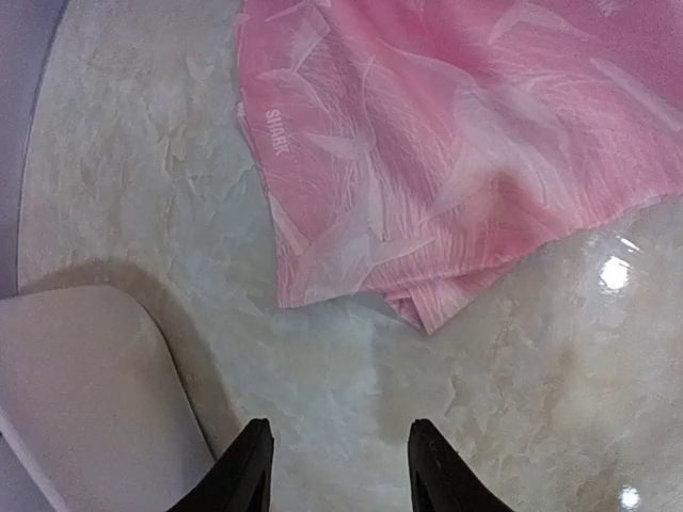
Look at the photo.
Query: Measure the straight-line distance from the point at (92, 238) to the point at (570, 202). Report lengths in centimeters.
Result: 32.6 cm
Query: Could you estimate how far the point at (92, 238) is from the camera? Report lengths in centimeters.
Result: 25.1 cm
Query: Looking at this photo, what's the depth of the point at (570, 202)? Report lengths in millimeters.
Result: 138 mm
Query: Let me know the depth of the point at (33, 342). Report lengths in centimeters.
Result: 13.7 cm
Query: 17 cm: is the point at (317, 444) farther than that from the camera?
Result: yes
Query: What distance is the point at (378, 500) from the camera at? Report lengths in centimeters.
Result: 21.7 cm
